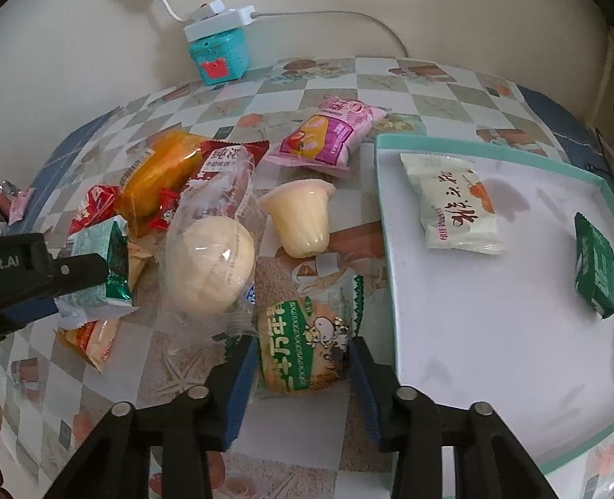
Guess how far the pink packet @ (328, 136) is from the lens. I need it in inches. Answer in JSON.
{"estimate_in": 7.3}
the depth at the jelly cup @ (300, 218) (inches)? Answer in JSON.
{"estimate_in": 6.0}
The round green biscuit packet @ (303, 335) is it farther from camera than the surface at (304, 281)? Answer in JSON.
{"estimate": false}
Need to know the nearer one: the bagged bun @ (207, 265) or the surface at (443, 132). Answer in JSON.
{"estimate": "bagged bun @ (207, 265)"}
